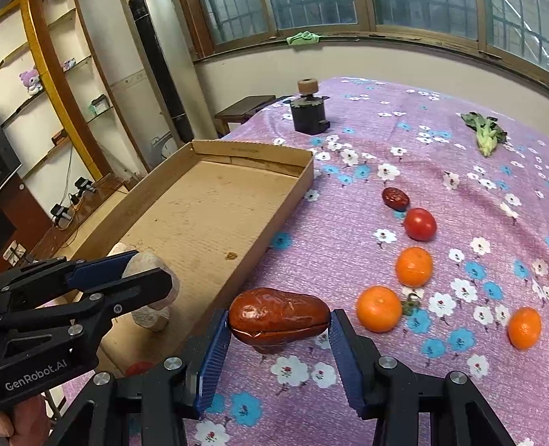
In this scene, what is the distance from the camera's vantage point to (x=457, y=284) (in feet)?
0.552

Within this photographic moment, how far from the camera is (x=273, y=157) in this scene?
311mm

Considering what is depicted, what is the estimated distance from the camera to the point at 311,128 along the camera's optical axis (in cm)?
39.2

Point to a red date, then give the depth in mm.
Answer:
[279,315], 104 mm

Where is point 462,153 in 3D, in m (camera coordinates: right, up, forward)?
(0.285, 0.116, 0.297)

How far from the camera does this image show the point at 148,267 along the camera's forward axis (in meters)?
0.139

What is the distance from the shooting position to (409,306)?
166 mm

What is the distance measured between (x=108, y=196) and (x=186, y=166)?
59.67 inches

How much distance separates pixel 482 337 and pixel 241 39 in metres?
2.061

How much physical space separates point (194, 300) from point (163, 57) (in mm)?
1821

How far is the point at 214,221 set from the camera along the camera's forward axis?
0.276 m

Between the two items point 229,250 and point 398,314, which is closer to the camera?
point 398,314

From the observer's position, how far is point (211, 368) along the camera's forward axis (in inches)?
3.03

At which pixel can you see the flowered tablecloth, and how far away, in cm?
[475,197], 21.4 cm

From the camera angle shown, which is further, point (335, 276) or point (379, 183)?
point (379, 183)

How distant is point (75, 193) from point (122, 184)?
0.512 metres

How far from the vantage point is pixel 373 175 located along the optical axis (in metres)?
0.284

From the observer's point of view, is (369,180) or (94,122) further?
(94,122)

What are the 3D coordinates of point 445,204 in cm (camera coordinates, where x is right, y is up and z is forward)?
(17.9, 2.4, 22.0)
